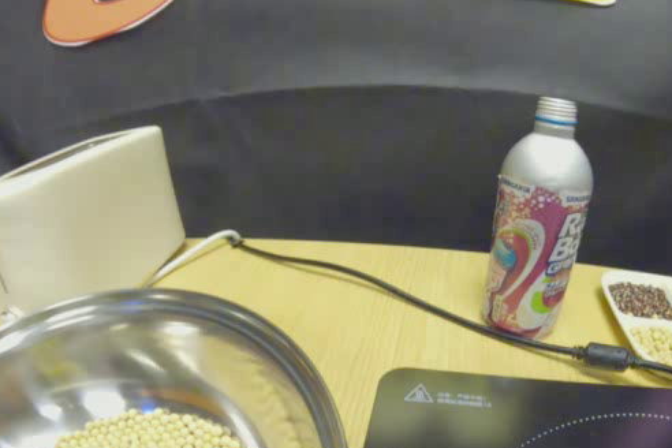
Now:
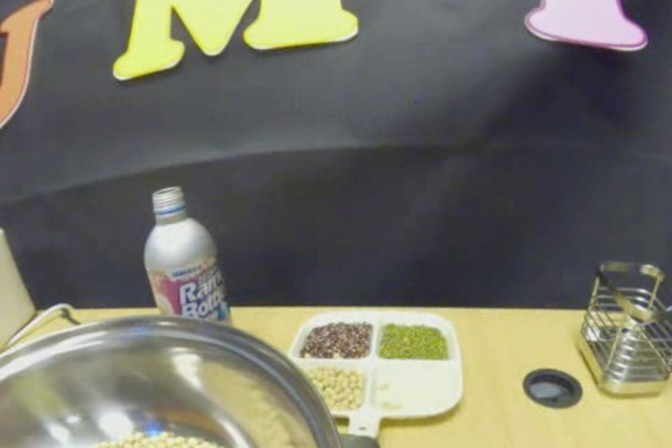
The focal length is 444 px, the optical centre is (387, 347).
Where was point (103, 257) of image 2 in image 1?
[275, 181]
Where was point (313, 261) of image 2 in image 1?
hidden
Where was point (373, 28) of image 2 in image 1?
[628, 2]
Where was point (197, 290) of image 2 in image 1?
[573, 223]
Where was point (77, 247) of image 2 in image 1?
[237, 167]
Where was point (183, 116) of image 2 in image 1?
[413, 36]
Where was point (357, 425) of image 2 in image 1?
out of view
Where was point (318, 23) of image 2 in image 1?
out of view
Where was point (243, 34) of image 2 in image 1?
out of view
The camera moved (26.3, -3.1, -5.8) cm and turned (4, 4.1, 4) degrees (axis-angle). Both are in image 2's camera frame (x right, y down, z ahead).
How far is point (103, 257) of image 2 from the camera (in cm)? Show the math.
Same point in image 1: (275, 181)
Lens distortion: too large to triangulate
Estimated depth ≈ 60.2 cm
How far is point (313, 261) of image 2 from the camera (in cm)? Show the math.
Same point in image 1: hidden, so can't triangulate
Estimated depth ≈ 62.4 cm
